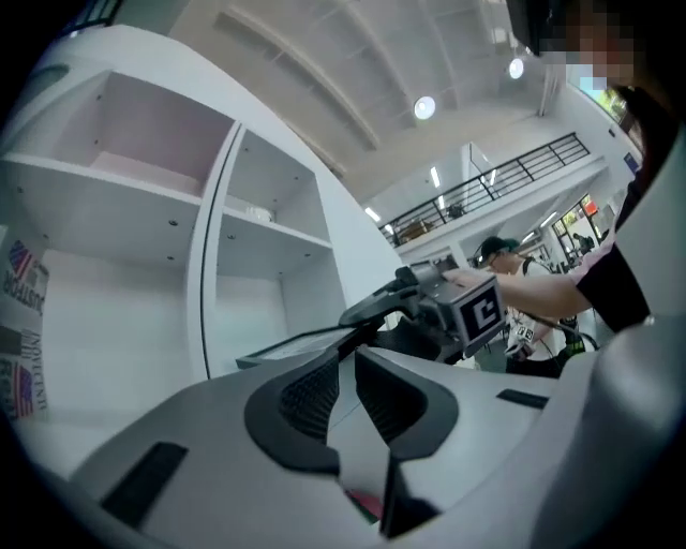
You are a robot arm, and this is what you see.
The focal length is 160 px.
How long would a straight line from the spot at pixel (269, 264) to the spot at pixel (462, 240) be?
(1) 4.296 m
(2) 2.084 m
1
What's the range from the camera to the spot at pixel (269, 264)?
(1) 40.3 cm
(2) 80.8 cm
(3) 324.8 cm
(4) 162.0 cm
1
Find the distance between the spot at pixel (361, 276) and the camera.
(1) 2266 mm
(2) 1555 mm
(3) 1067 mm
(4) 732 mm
3
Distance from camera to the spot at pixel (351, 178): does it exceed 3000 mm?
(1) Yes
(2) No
1
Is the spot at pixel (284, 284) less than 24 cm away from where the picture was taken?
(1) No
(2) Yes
1
